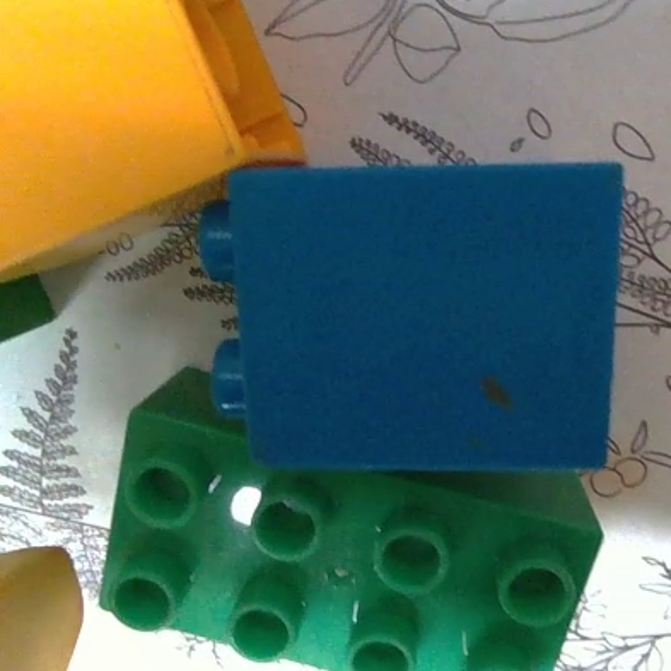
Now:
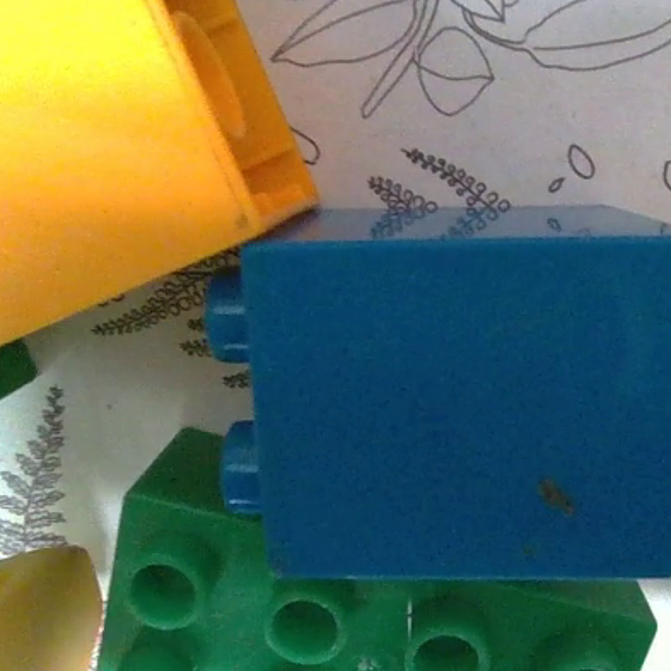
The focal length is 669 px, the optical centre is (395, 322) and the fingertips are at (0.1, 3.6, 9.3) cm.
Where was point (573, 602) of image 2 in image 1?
[525, 512]
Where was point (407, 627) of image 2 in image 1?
[377, 533]
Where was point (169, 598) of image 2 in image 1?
[167, 504]
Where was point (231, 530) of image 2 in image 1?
[222, 442]
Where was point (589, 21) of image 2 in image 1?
out of view
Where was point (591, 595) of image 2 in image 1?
[542, 505]
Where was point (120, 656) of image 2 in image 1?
[124, 557]
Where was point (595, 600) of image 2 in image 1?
[545, 510]
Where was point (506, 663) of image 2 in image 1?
[465, 565]
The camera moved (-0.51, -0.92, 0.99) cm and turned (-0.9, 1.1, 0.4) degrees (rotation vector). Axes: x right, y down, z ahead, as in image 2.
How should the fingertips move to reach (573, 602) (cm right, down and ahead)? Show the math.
Same point in image 1: (525, 512)
Lens distortion: small
With the camera's turn undone = (525, 512) rotated by (0.9, -1.1, -0.4) degrees = (512, 499)
Parallax in y = 499 - 602 = -103 px
Pixels from centre = 499 - 322 = 177 px
Depth = (focal length × move down - pixels from centre × move ahead) / parallax = (669 × (-0.92) - 177 × 0.99) / (-103) = (-615.48 - 175.23) / (-103) = -790.71 / (-103) = 7.7 cm
Right of the camera = (x - centre x) × depth / focal length = (573 - 395) × 7.7 / 669 = 2.0 cm
Down from the camera = (y - centre y) × depth / focal length = (602 - 322) × 7.7 / 669 = 3.2 cm
From the fingertips = (right, down, depth) - fingertips = (2.0, 3.2, 7.7) - (0.1, 3.6, 9.3) = (1.9, -0.4, -1.6) cm
Between the fingers? yes
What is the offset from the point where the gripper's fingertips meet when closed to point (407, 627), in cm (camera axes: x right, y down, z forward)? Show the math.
Same point in image 1: (377, 533)
Lens distortion: small
With the camera's turn undone = (377, 533) rotated by (0.9, -1.1, -0.4) degrees = (366, 522)
Parallax in y = 522 - 627 = -105 px
Pixels from centre = 522 - 322 = 200 px
Depth = (focal length × move down - pixels from centre × move ahead) / parallax = (669 × (-0.92) - 200 × 0.99) / (-105) = (-615.48 - 198) / (-105) = -813.48 / (-105) = 7.7 cm
Right of the camera = (x - centre x) × depth / focal length = (407 - 395) × 7.7 / 669 = 0.1 cm
Down from the camera = (y - centre y) × depth / focal length = (627 - 322) × 7.7 / 669 = 3.5 cm
From the fingertips = (right, down, depth) - fingertips = (0.1, 3.5, 7.7) - (0.1, 3.6, 9.3) = (0.0, -0.1, -1.6) cm
Between the fingers? yes
